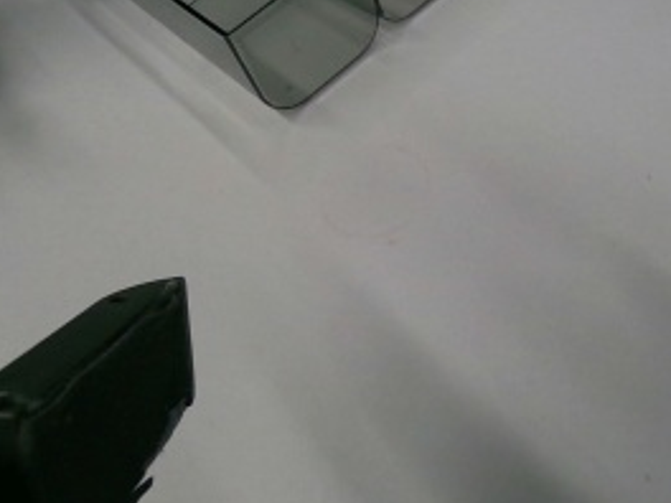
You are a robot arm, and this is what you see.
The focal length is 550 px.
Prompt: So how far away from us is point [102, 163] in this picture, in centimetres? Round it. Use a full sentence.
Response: The camera is separated from point [102, 163] by 24 centimetres.

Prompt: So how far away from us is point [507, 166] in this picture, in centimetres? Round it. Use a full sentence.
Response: The camera is separated from point [507, 166] by 18 centimetres.

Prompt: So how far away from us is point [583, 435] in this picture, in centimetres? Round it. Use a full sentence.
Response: The camera is separated from point [583, 435] by 13 centimetres.

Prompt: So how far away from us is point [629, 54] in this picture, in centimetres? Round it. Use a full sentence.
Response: The camera is separated from point [629, 54] by 19 centimetres.

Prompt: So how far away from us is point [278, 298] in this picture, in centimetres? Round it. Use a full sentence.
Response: The camera is separated from point [278, 298] by 18 centimetres.

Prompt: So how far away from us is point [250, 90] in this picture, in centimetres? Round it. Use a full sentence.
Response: The camera is separated from point [250, 90] by 24 centimetres.

